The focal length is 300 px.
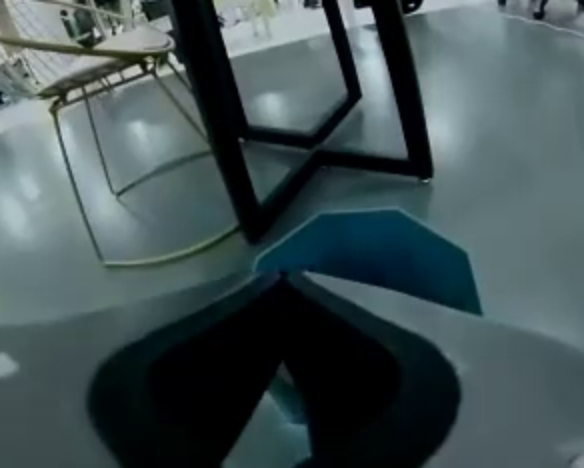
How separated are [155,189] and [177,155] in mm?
183

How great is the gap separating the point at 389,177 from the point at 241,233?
39.7cm

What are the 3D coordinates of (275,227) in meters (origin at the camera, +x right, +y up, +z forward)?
(-0.040, 0.015, 0.735)

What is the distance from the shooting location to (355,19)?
159.8 centimetres

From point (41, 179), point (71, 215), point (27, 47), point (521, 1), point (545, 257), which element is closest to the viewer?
point (27, 47)

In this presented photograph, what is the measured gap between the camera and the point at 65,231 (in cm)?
89.9

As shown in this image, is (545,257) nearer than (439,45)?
Yes

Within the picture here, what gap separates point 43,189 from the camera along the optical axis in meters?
1.11

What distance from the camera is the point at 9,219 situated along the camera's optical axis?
1.01 meters

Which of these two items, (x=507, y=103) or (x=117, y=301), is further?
(x=507, y=103)

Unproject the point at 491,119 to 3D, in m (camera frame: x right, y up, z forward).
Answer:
(0.615, 0.309, 0.788)

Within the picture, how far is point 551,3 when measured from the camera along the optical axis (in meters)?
1.29

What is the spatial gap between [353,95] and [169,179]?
0.69 meters

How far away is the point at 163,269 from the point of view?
0.73m

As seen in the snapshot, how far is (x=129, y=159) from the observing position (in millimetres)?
1124

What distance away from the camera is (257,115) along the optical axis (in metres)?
1.12

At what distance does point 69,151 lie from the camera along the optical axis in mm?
1305

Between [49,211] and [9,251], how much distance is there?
0.21 m

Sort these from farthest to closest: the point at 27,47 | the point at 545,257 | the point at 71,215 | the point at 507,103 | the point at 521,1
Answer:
the point at 521,1, the point at 71,215, the point at 507,103, the point at 545,257, the point at 27,47

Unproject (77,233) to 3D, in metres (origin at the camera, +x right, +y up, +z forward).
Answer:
(-0.686, -0.038, 0.885)

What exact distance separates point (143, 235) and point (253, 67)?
1181 mm

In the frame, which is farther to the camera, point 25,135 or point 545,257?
point 25,135

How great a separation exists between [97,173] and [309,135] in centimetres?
89.0
